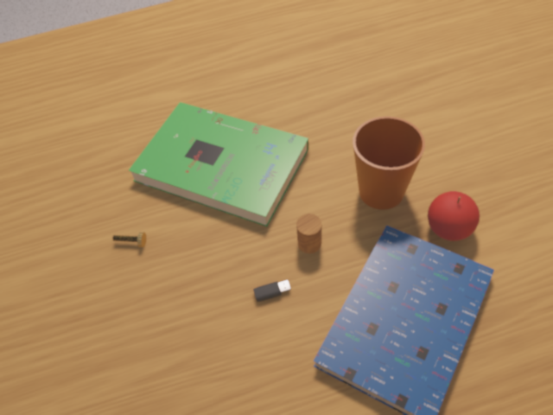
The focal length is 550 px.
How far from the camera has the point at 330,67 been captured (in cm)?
87.1

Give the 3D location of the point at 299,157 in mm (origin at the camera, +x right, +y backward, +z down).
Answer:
(31, -749, -68)

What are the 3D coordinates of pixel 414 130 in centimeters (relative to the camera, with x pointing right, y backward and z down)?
(16.6, -65.6, -9.2)

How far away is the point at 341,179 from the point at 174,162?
228 millimetres

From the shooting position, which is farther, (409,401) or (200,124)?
(200,124)

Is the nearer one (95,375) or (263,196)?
(95,375)

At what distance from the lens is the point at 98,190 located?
756 millimetres

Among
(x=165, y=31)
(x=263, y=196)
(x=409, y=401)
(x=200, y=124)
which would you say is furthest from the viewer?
(x=165, y=31)

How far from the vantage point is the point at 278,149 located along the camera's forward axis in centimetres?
74.6

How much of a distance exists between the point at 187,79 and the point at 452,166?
0.432 metres

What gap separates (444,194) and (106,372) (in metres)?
0.439

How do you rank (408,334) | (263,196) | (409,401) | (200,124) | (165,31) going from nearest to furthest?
1. (409,401)
2. (408,334)
3. (263,196)
4. (200,124)
5. (165,31)

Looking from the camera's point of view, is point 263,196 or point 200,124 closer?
point 263,196

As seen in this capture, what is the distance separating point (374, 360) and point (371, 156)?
0.867ft

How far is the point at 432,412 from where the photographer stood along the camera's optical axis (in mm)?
539

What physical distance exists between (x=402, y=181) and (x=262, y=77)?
330 millimetres

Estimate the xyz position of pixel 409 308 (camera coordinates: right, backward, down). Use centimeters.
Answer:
(14.7, -60.5, 11.2)

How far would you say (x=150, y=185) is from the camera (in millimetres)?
752

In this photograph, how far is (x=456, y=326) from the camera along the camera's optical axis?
589 mm

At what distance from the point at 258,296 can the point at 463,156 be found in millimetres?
345

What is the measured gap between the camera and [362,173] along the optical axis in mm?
656

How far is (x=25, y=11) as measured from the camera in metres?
2.421

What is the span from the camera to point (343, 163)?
754 mm
